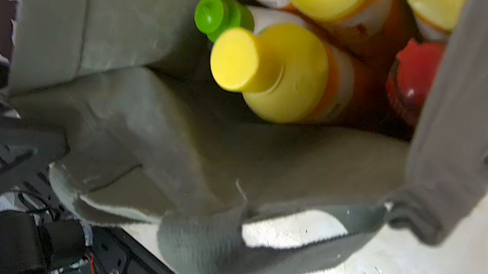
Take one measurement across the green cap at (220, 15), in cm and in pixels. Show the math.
Actual size ≈ 3.3 cm
Edge pixels: (195, 23), (246, 8)
Size in the image = √((246 − 195)² + (23 − 8)²) = 53 px
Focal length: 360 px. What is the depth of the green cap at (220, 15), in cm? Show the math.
Depth = focal length × actual size / size in the image = 360 × 3.3 / 53 = 22.4 cm
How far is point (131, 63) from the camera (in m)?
0.24
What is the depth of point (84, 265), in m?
0.53
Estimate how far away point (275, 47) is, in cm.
18.3
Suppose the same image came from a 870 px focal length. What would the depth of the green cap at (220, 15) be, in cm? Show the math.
Depth = focal length × actual size / size in the image = 870 × 3.3 / 53 = 54.2 cm
